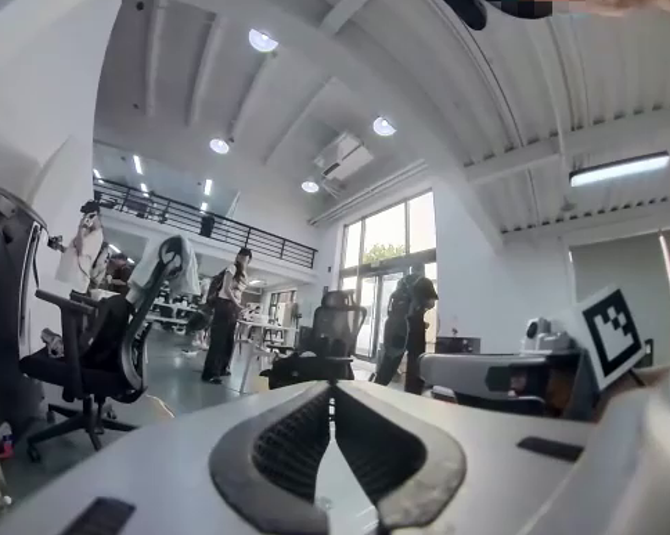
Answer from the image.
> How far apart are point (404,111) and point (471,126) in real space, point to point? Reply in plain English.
My estimate is 75 cm.
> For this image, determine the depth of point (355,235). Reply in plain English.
The depth is 637 cm.
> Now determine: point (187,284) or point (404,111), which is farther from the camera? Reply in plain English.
Point (404,111) is further away.
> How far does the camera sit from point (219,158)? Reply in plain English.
I'd say 535 cm.
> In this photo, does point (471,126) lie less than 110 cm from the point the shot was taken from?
no
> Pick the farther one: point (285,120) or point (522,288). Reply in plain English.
Farther: point (285,120)
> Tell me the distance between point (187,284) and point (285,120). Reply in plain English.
Around 554 cm, point to point.
